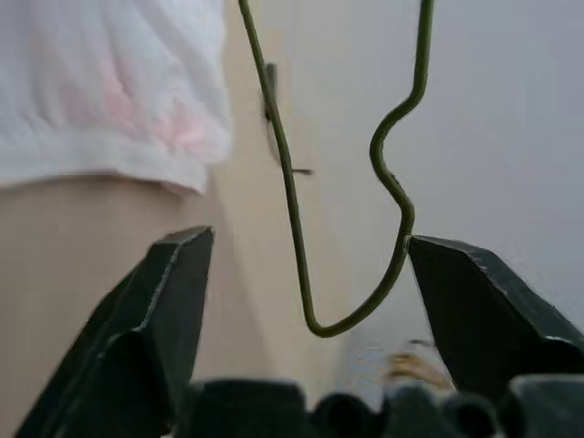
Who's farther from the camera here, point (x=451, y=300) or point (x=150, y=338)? point (x=451, y=300)
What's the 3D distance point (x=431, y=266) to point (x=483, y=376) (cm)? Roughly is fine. 3
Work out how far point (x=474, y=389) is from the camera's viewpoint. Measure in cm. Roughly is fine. 7
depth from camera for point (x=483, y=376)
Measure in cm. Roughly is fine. 7
